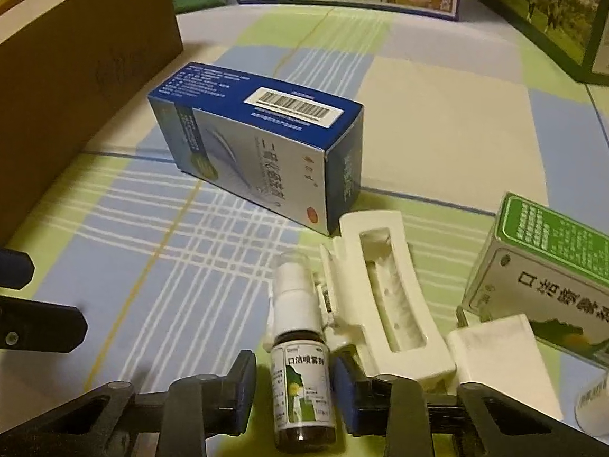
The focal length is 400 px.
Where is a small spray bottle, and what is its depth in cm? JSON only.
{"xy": [305, 423], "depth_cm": 11.4}
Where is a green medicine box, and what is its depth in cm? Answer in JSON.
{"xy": [592, 297], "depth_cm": 12.6}
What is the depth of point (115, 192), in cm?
25.0
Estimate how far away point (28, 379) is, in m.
0.175
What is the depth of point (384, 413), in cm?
9.1
